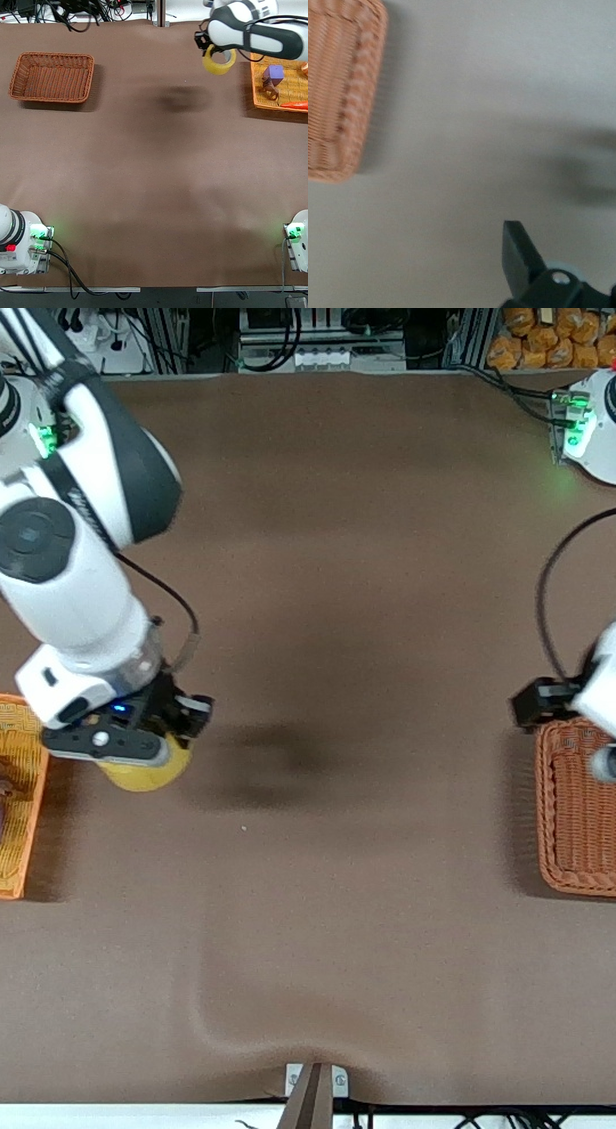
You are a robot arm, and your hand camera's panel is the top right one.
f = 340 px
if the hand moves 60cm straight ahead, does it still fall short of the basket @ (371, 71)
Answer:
No
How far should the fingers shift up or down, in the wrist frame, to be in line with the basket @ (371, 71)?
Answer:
8.7cm up
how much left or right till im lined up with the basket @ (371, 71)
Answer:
5.4cm left
